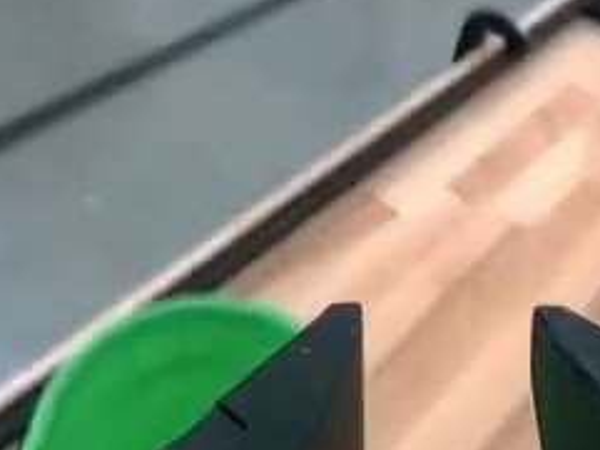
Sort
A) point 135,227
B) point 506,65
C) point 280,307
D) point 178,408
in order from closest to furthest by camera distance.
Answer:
point 178,408, point 280,307, point 506,65, point 135,227

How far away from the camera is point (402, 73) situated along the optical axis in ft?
6.970

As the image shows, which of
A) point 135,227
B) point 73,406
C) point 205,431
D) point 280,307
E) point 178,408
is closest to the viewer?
point 205,431

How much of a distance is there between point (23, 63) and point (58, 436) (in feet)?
6.007

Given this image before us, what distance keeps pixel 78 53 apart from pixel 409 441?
178.7cm

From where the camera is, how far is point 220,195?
1.818 metres

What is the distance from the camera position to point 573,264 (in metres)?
0.670

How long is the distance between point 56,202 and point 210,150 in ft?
1.182

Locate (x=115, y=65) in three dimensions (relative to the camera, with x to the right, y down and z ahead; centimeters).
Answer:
(-46.4, -40.8, 210.0)

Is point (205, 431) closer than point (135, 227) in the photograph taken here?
Yes

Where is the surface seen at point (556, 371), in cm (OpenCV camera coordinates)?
(3.0, 1.7, 9.3)

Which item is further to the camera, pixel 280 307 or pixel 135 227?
pixel 135 227

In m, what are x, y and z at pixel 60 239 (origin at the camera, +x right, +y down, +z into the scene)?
(-0.490, 0.030, 1.729)

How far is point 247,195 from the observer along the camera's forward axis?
182.0 cm

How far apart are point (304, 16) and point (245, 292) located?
1757 mm

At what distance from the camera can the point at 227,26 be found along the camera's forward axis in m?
2.233

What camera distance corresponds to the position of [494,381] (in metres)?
0.597

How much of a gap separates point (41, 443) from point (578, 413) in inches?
14.66

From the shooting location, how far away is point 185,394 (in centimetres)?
50.9

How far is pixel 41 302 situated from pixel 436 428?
1.211m

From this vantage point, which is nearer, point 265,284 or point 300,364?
point 300,364

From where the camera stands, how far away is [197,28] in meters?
2.217

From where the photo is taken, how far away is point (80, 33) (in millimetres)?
2177
